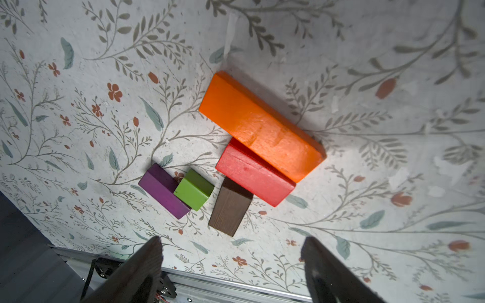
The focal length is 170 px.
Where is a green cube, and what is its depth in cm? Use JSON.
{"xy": [194, 188], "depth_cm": 16.2}
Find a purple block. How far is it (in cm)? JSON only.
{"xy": [162, 190], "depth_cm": 17.7}
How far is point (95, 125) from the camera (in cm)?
18.2
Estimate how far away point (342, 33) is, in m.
0.092
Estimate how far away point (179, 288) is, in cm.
32.6
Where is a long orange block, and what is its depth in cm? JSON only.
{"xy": [262, 126], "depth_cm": 11.4}
